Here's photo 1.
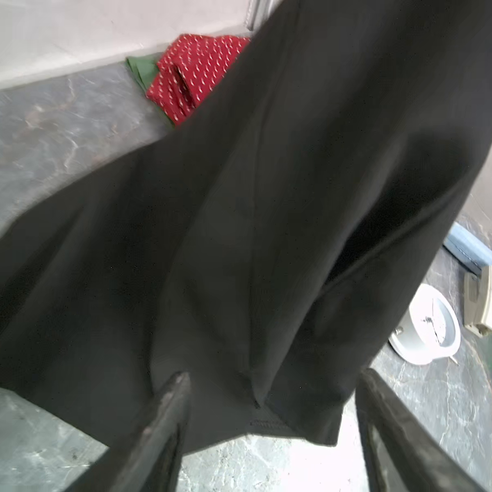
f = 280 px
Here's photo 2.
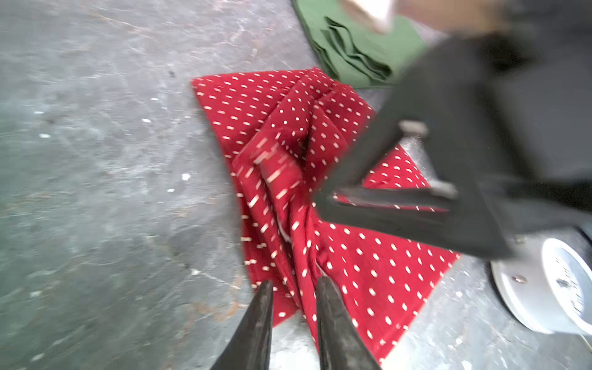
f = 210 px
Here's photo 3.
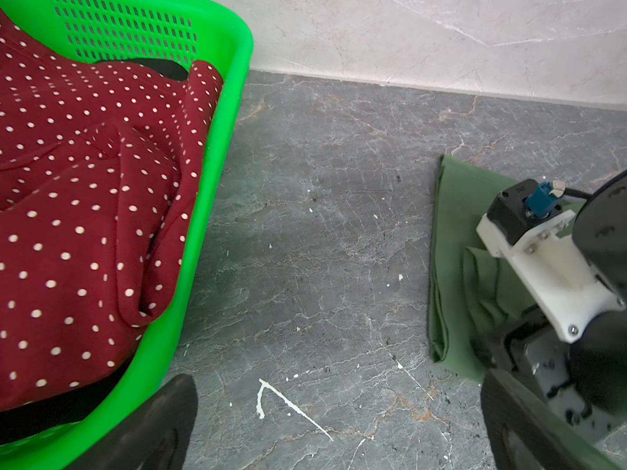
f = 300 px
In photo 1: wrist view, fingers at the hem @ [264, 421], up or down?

down

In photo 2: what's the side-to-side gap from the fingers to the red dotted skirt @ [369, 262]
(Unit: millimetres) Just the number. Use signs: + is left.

-64

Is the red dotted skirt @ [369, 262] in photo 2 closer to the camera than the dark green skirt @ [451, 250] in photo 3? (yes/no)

yes

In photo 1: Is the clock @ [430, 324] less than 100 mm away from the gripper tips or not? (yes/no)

no

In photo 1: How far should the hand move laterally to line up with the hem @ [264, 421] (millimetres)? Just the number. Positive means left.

9

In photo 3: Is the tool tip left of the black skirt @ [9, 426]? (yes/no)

no

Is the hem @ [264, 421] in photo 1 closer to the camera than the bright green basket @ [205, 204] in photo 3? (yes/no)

no

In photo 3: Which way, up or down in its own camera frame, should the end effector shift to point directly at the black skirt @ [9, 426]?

down

